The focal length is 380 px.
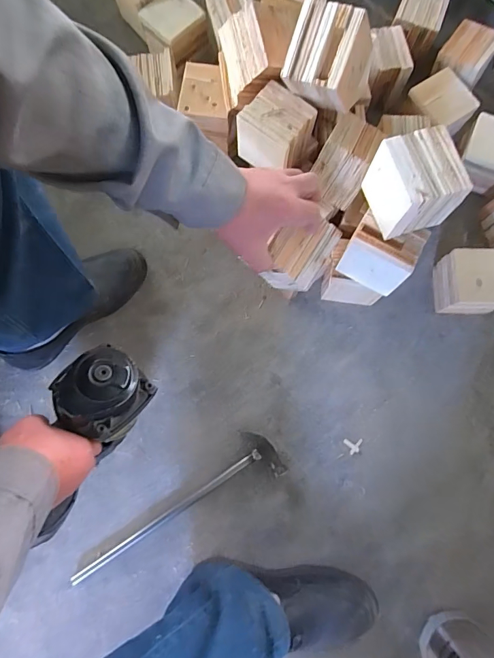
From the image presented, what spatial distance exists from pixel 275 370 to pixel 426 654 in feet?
1.58

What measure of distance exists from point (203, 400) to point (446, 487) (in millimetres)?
419

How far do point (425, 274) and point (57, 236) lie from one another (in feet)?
2.00

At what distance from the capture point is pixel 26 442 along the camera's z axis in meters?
0.37

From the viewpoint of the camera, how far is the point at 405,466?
2.055ft

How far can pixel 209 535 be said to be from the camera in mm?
615

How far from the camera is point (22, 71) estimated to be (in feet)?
0.75

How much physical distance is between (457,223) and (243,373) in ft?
1.66

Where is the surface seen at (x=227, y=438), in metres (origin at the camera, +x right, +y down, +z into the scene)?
(-0.032, 0.183, 0.632)

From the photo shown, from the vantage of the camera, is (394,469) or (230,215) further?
(394,469)

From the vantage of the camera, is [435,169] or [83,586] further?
[83,586]

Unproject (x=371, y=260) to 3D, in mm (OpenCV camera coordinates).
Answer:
(175, -97, 536)

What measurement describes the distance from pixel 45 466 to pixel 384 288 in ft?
1.62

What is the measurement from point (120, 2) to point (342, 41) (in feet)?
1.71

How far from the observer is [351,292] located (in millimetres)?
682

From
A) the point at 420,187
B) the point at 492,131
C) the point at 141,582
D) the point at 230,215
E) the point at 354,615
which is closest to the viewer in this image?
the point at 230,215

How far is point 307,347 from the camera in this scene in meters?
0.67

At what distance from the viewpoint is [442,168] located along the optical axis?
0.45m

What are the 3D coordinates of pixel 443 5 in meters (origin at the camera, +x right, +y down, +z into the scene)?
(0.380, -0.626, 0.736)

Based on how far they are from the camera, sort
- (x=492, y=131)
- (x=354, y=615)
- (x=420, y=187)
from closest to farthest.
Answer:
(x=420, y=187) < (x=354, y=615) < (x=492, y=131)

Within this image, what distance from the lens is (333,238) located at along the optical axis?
0.51 m

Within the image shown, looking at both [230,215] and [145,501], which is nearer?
[230,215]

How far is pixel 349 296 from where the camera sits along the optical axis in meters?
0.69
